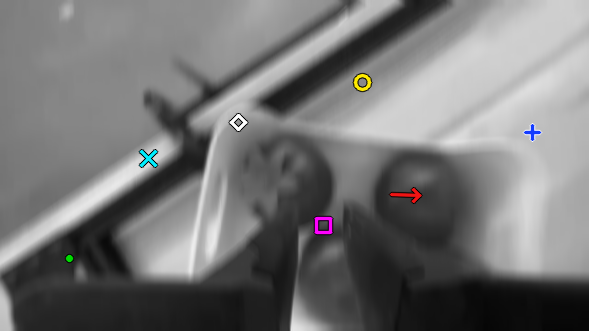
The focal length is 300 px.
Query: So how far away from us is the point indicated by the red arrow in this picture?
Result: Approximately 18.1 centimeters.
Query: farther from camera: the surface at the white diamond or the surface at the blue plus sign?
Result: The surface at the blue plus sign.
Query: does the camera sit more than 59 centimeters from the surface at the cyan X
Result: No.
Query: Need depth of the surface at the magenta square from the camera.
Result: Approximately 21.9 centimeters.
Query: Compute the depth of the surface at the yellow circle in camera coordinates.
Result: Approximately 25.2 centimeters.
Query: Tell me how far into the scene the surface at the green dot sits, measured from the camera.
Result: Approximately 22.7 centimeters.
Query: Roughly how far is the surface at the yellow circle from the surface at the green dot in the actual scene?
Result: Approximately 27.2 centimeters.
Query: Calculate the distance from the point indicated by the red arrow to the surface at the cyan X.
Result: Approximately 21.2 centimeters.
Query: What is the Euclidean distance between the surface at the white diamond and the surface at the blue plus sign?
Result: Approximately 23.8 centimeters.
